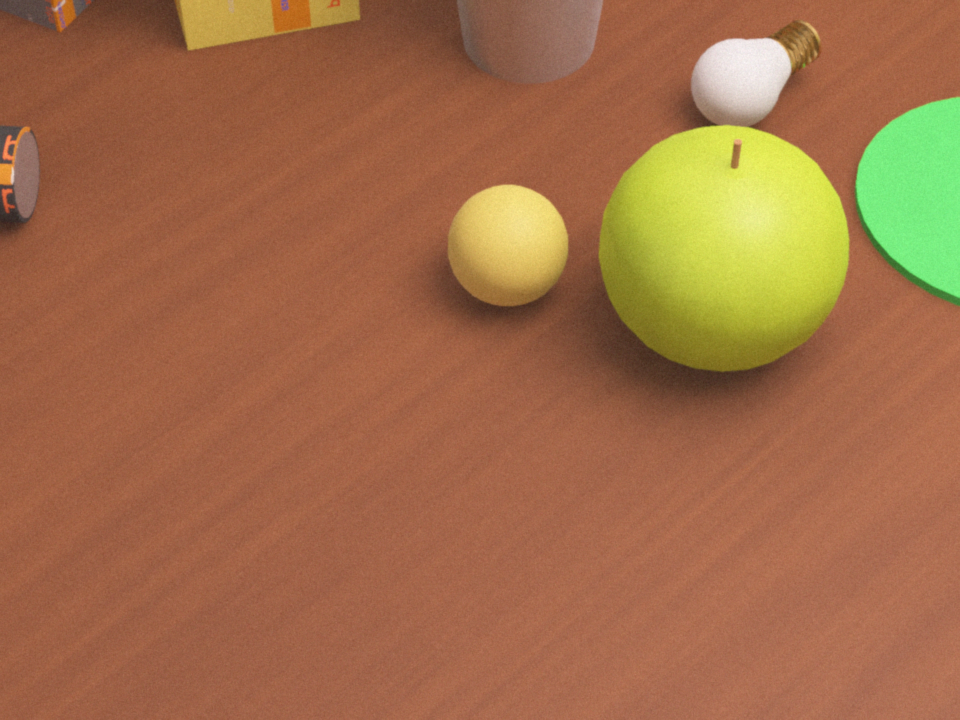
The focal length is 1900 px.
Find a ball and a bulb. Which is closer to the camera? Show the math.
Ball: pixel (507, 245), depth ≈ 60.7 cm
Bulb: pixel (751, 73), depth ≈ 66.9 cm
Depths: 60.7 < 66.9
Closer: ball
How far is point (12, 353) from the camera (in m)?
0.624
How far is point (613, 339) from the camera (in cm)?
62.7
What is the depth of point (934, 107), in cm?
69.3
